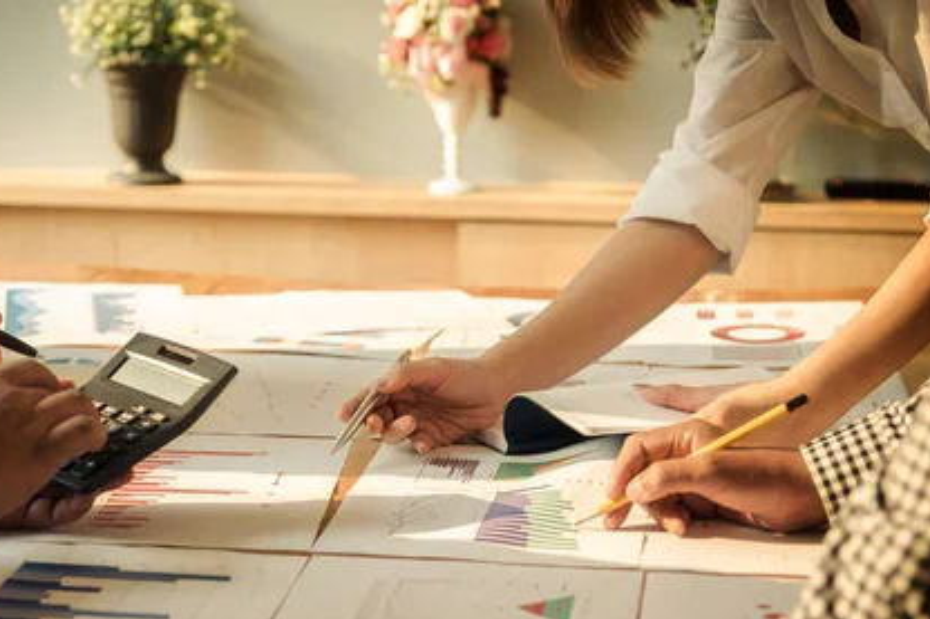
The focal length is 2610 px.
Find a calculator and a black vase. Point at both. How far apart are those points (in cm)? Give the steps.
Calculator: pixel (144, 405), depth ≈ 206.4 cm
Black vase: pixel (146, 119), depth ≈ 400.7 cm
Difference across the image ≈ 49.3 cm
Depth difference = 400.7 - 206.4 = 194.3 cm
Distance = √(difference across the image² + depth difference²) = √(49.3² + 194.3²) = 200.5 cm
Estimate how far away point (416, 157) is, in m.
4.189
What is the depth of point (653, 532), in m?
1.919
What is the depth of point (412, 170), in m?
4.192
